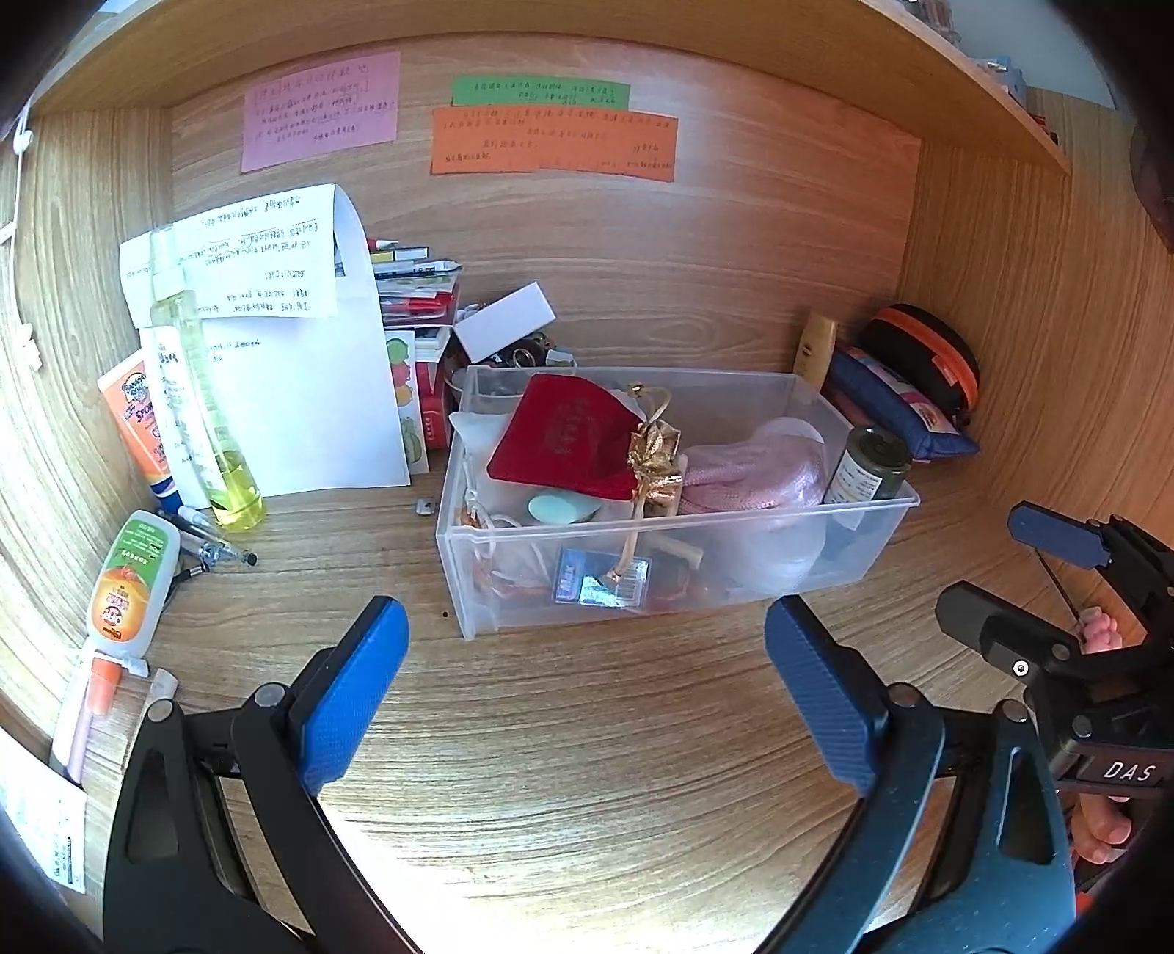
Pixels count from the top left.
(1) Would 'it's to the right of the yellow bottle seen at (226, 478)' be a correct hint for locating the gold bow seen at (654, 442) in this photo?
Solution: yes
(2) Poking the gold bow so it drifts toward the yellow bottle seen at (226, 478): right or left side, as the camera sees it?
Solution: right
